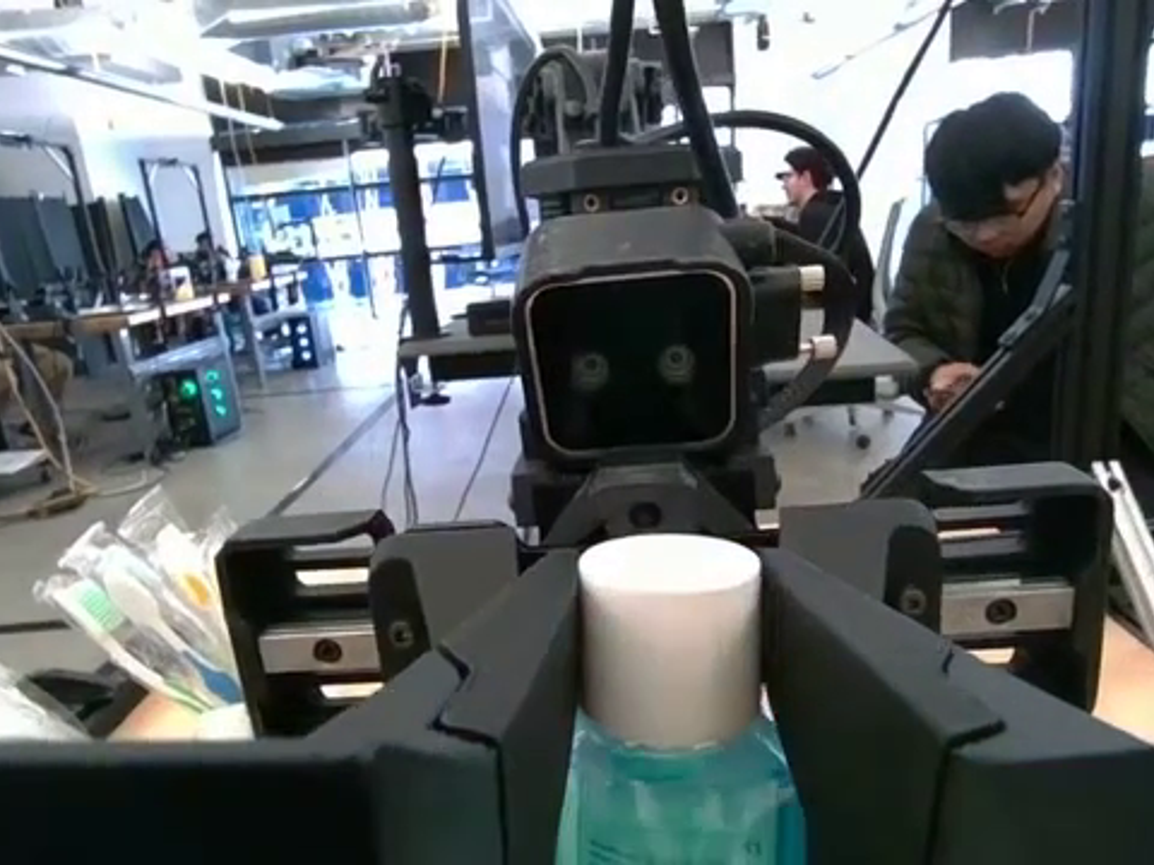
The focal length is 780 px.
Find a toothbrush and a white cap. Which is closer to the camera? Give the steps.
Toothbrush: pixel (82, 599), depth ≈ 35.5 cm
White cap: pixel (669, 585), depth ≈ 9.0 cm
Compare the depths: 9.0 < 35.5
Closer to the camera: white cap
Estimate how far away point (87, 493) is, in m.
3.76
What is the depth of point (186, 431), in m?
4.41
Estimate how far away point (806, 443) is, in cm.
359.7
